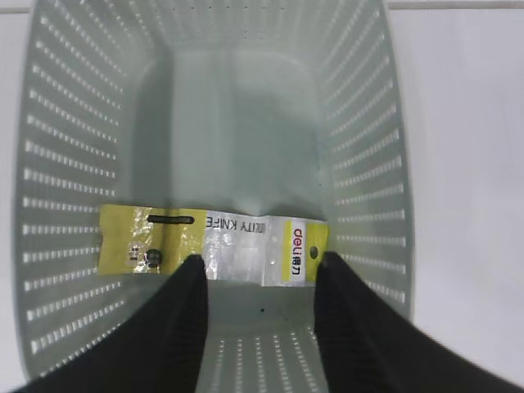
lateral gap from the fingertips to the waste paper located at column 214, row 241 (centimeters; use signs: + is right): -2.4
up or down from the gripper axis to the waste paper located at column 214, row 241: down
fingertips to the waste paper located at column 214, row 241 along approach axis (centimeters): 9.3
